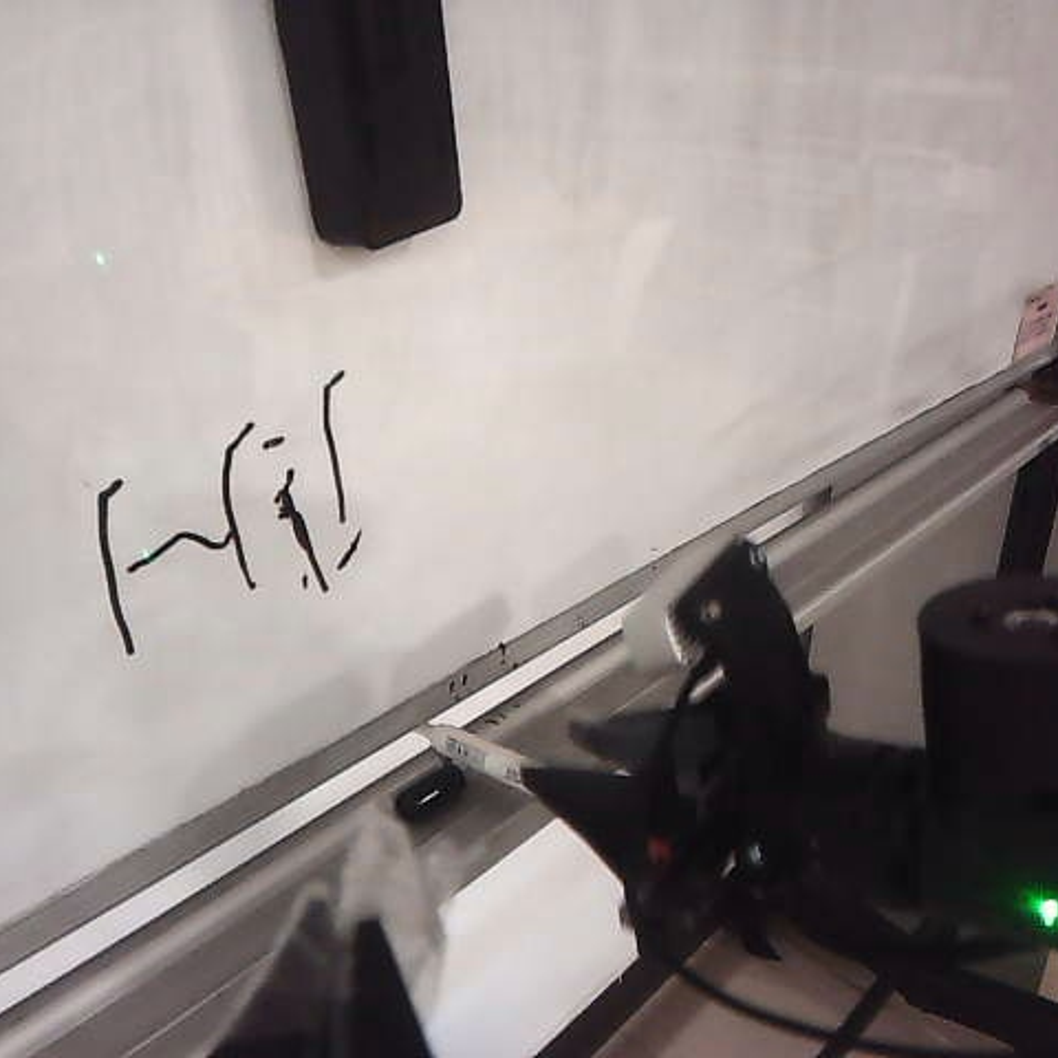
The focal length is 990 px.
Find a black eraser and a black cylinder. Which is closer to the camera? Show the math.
Black eraser: at (366, 113), depth ≈ 32.0 cm
Black cylinder: at (1021, 706), depth ≈ 28.2 cm
Compare the depths: 28.2 < 32.0
Answer: black cylinder
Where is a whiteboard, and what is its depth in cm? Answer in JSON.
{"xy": [702, 265], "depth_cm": 52.7}
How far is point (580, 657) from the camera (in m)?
0.555
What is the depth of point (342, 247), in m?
0.362
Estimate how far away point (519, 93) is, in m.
0.398
